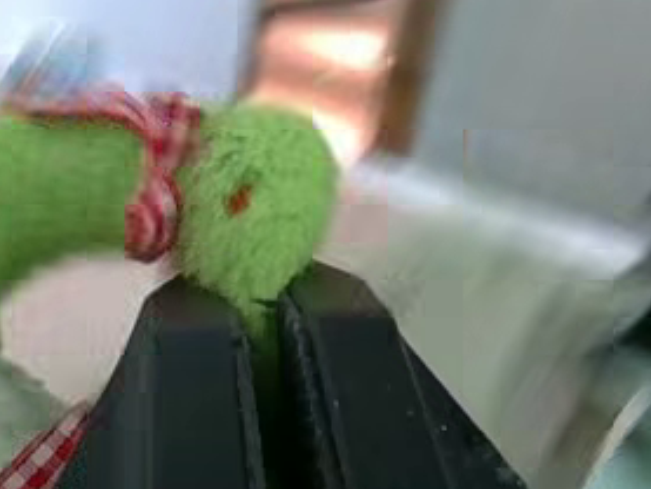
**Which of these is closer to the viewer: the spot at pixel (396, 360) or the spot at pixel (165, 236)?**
the spot at pixel (396, 360)

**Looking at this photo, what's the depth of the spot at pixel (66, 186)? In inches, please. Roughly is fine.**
approx. 4 inches

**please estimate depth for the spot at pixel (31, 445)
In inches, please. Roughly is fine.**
approx. 4 inches

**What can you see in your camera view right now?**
My black gripper jaws are up against a fuzzy green object with red-and-white fabric tied around it, in front of a blurry, pale background.

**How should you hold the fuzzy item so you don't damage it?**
I should grip it gently, since it looks soft, and avoid pulling on the fabric tied around it.

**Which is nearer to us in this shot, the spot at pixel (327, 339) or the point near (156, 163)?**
the spot at pixel (327, 339)

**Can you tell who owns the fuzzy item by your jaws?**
No, I can't tell who owns it from this photo.

